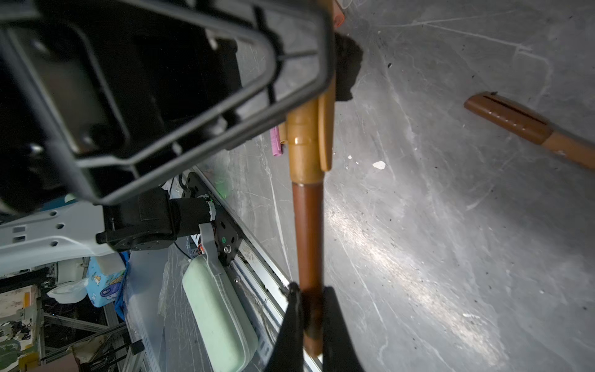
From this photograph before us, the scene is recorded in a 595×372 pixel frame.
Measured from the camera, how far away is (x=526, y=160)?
163 millimetres

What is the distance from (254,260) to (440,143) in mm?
294

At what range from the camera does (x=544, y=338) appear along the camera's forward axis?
0.511 ft

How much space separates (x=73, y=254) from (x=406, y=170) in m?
0.387

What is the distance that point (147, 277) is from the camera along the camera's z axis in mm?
567

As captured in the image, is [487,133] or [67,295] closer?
[487,133]

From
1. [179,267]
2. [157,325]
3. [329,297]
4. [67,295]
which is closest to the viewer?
[329,297]

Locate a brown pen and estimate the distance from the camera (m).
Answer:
[308,232], 0.080 m

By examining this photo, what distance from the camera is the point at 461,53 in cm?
18.8

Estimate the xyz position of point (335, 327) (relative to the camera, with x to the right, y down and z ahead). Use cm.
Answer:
(0.8, 4.5, 6.8)

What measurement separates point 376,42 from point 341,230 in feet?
0.666

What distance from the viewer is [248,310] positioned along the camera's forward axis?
13.10 inches

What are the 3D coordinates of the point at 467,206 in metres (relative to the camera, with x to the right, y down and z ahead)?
(0.137, 0.022, 0.184)

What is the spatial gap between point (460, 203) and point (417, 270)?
7.2cm

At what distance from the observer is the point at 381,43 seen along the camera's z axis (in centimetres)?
22.9

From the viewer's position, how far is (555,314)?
0.153 meters

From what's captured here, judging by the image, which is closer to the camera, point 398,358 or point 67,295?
point 398,358

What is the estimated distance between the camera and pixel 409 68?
212 mm
